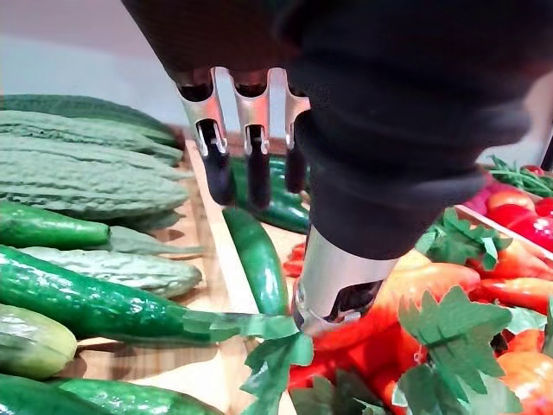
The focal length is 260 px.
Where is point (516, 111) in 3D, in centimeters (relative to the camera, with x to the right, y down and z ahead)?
(4.3, -1.9, 4.8)

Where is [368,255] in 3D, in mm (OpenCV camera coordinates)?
(24, 11, 74)

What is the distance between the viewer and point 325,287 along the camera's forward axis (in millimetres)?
86

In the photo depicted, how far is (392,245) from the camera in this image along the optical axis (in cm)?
7.1

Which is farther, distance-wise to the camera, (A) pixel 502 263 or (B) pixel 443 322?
(A) pixel 502 263

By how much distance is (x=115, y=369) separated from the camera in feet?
0.560

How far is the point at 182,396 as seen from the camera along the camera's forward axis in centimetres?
14.3

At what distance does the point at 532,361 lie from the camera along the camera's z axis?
14.9cm

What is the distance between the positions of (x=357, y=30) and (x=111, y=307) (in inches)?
7.20

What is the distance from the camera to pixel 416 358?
5.96 inches

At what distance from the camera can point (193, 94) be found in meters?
0.120

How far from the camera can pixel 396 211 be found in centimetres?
6.2

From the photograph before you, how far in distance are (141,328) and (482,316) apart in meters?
0.183

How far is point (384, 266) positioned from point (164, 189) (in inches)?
8.22

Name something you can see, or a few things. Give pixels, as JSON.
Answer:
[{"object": "dark cucumber", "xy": [258, 258]}]

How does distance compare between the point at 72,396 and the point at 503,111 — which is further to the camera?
the point at 72,396

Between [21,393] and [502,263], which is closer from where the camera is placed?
[21,393]
